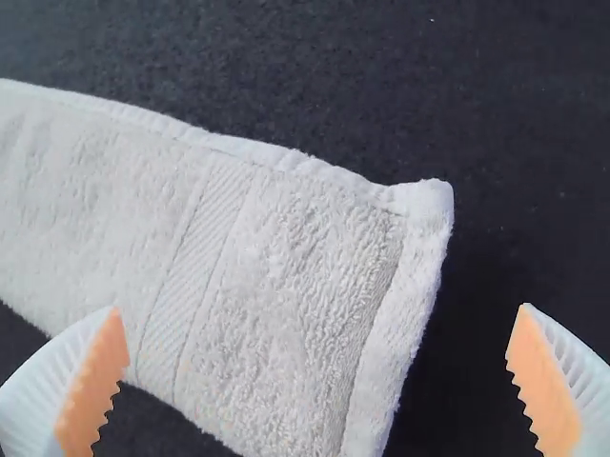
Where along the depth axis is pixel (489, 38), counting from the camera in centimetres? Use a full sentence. Measured from the camera, pixel (489, 38) is 18.1 centimetres away.
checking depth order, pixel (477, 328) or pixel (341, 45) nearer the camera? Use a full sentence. Comparing pixel (477, 328) and pixel (341, 45), the smaller distance from the camera belongs to pixel (477, 328).
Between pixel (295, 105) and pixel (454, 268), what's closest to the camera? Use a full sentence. Between pixel (295, 105) and pixel (454, 268), the one more in the foreground is pixel (454, 268).
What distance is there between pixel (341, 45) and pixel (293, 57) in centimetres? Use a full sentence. The vector from pixel (341, 45) to pixel (293, 57) has a length of 2.1 centimetres.
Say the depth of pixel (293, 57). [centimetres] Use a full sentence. The photo places pixel (293, 57) at a depth of 20.6 centimetres.
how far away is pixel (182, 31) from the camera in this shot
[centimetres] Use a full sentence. The distance between the lens and pixel (182, 31) is 23.1 centimetres.
